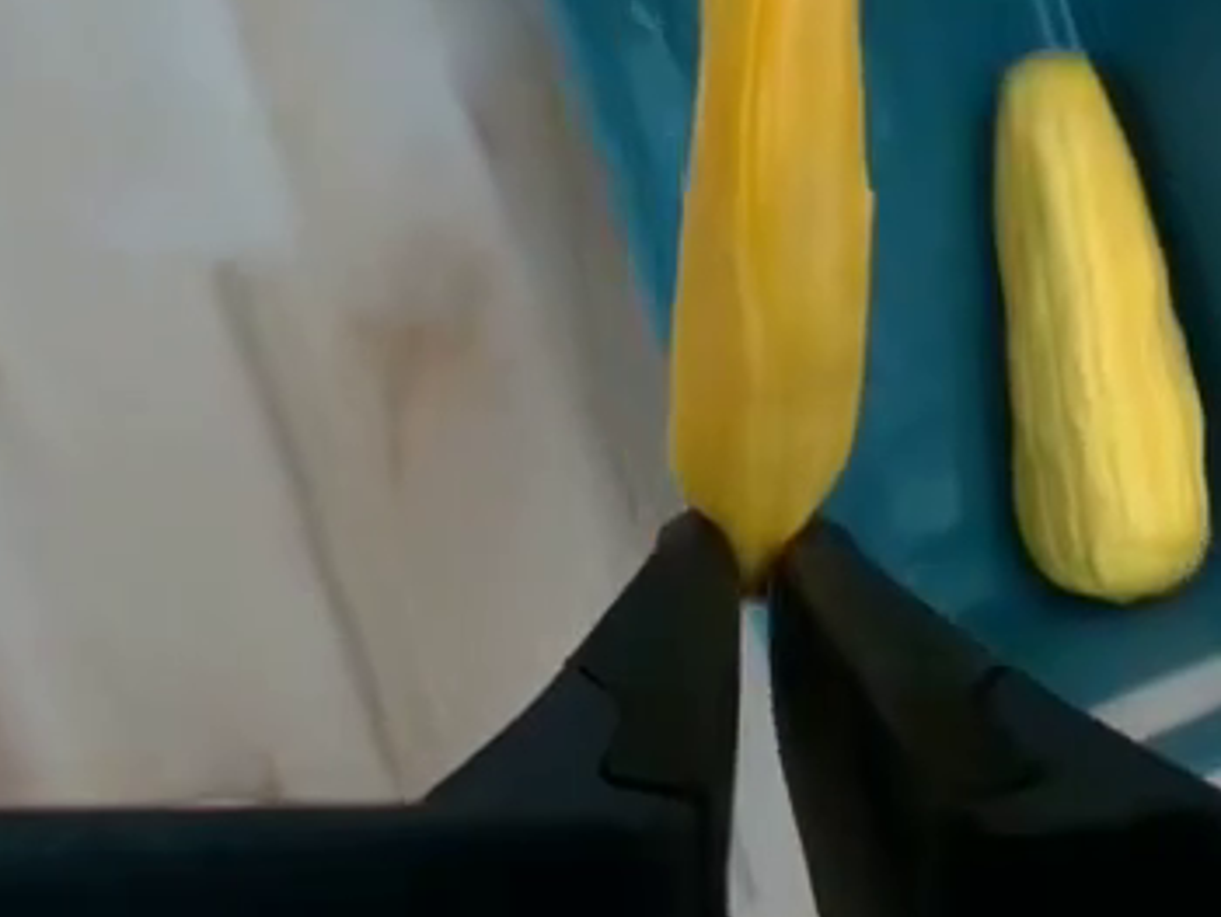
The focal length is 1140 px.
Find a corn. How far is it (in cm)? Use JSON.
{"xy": [1097, 374], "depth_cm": 24.7}
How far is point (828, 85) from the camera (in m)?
0.097
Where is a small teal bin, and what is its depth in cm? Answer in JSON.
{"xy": [1187, 270], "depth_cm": 26.5}
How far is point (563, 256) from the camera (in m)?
0.262
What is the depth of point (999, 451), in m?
0.276
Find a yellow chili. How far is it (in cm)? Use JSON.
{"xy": [772, 186], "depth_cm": 9.6}
